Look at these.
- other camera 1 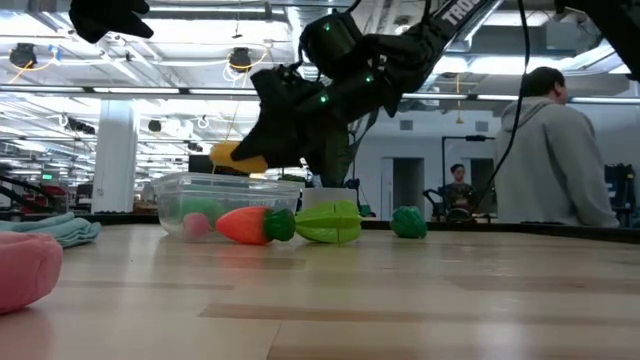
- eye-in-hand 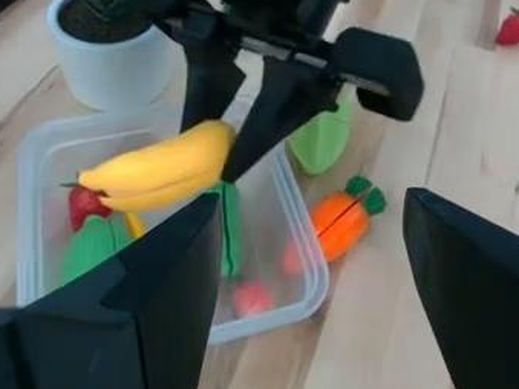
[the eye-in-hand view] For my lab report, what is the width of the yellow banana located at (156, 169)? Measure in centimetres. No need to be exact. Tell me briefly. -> Close to 3 cm.
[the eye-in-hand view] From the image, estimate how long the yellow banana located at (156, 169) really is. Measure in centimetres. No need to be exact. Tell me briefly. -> Approximately 7 cm.
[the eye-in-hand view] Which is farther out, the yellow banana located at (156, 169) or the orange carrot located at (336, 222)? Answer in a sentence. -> It's the orange carrot.
